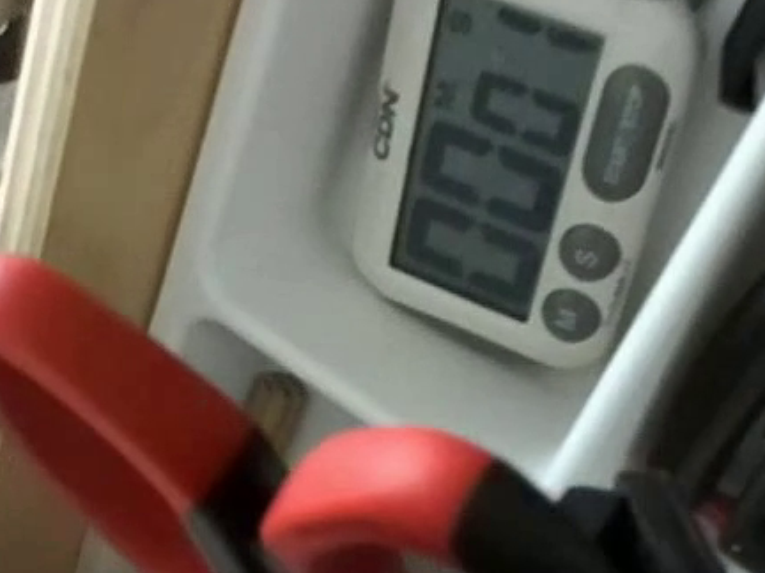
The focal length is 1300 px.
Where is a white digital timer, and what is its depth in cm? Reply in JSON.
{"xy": [540, 39], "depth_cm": 24.8}
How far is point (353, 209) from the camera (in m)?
0.30
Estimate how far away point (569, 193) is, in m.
0.26
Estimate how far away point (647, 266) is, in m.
0.26
